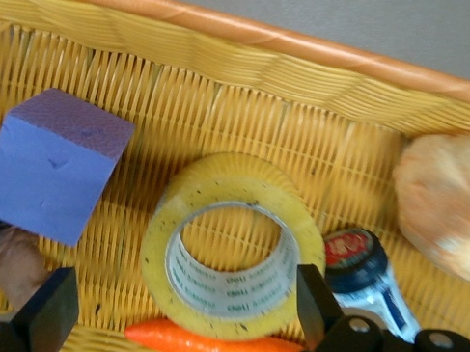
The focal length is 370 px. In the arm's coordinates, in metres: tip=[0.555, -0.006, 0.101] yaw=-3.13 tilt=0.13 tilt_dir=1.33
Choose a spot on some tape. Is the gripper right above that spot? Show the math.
Tape: at (234, 245)
Where the gripper would land: (196, 216)
Error right in the picture ≈ 0.023 m
Error up in the picture ≈ -0.047 m
Picture right, in the arm's axes = (cos(yaw), sin(yaw)) = (cos(-3.13), sin(-3.13)) = (-1.000, -0.012)
Picture up, in the arm's axes = (-sin(yaw), cos(yaw)) = (0.012, -1.000)
Move = error right · picture right + error up · picture up = 0.023 · (-1.000, -0.012) + (-0.047) · (0.012, -1.000) = (-0.024, 0.047) m
New position = tip + move = (0.555, -0.006) + (-0.024, 0.047) = (0.531, 0.041) m
Distance to move = √((-0.024)² + 0.047²) = 0.053 m
Lined up (within 0.02 m)? 0.053 ≥ 0.02, so no
